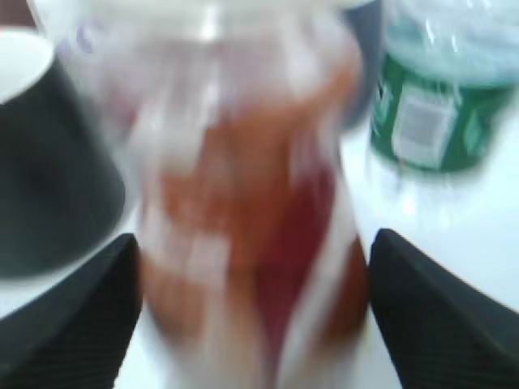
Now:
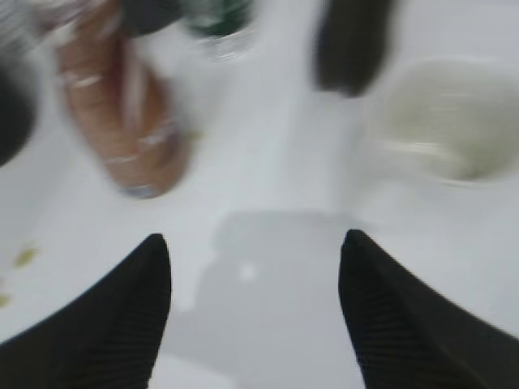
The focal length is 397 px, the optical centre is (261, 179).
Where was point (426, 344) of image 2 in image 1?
on the gripper
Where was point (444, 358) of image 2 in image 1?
on the gripper
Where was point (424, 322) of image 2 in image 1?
on the gripper
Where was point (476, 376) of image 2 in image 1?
on the gripper
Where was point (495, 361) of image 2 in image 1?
on the gripper
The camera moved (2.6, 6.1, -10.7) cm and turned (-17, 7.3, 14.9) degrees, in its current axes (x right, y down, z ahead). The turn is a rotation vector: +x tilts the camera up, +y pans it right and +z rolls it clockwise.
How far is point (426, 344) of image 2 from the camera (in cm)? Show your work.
Match in image 1: it moves with the camera, so can't triangulate
Estimated depth ≈ 6.8 cm
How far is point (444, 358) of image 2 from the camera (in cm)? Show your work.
Match in image 1: it moves with the camera, so can't triangulate
Estimated depth ≈ 6.4 cm
